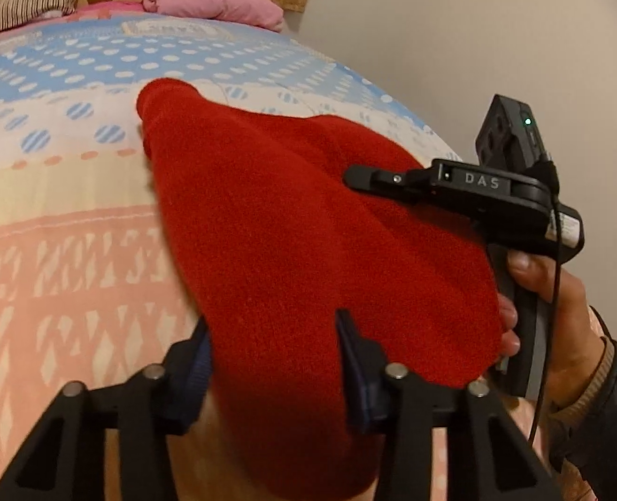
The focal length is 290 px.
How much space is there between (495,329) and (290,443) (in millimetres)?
150

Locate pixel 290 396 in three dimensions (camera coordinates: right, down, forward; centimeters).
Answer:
(-0.5, 5.2, 9.2)

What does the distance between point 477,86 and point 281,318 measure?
1.34 m

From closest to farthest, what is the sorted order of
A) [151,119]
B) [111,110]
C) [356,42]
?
[151,119] → [111,110] → [356,42]

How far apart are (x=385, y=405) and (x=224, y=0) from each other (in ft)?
4.02

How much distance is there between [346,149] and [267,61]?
0.44 metres

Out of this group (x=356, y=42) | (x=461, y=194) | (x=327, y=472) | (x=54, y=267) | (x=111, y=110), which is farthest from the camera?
(x=356, y=42)

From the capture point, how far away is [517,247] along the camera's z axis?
16.3 centimetres

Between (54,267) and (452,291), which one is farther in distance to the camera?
(452,291)

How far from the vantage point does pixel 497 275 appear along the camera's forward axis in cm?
17.6

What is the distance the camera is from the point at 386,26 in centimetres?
114.5

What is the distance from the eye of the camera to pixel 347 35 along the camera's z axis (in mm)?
1350

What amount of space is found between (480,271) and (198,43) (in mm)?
635

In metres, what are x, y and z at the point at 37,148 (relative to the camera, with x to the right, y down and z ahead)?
(-0.221, -0.086, 0.148)

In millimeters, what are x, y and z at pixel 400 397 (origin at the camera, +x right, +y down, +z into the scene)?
(26, 40, 69)

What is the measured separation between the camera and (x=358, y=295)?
157 millimetres

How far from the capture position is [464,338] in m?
0.16

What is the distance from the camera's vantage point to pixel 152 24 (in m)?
0.53

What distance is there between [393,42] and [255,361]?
63.48 inches

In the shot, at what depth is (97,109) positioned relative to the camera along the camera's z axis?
0.683 ft

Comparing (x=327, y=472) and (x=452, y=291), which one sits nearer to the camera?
(x=327, y=472)

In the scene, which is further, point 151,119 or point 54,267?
point 151,119

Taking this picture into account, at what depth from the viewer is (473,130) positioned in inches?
40.98
